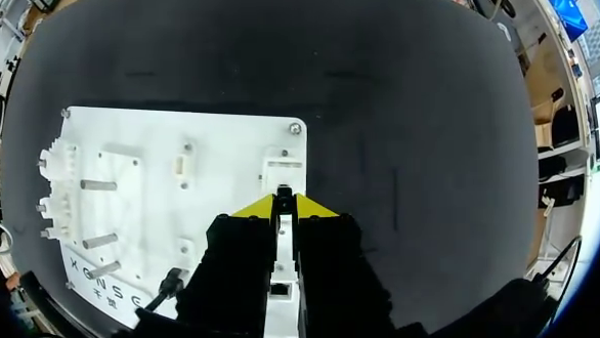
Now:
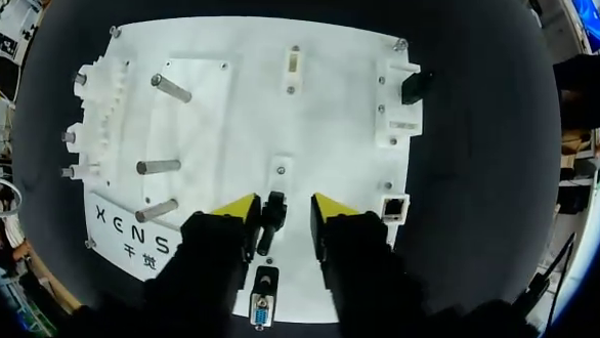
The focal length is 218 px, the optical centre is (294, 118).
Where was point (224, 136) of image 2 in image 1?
[143, 220]
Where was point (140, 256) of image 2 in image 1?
[105, 298]
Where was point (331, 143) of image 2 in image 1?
hidden
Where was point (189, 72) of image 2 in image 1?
[113, 164]
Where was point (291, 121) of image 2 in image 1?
[188, 211]
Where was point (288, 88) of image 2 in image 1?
[181, 184]
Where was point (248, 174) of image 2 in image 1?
[163, 249]
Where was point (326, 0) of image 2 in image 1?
[223, 84]
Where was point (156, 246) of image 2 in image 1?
[113, 292]
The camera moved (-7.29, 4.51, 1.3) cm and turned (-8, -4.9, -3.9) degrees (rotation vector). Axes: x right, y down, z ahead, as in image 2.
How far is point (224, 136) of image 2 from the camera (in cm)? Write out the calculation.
In image 1: (143, 220)
Lens distortion: too large to triangulate
Depth by eye ≈ 14.5 cm
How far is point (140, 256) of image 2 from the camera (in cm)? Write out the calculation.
In image 1: (105, 298)
Lens distortion: too large to triangulate
Depth by eye ≈ 12.8 cm
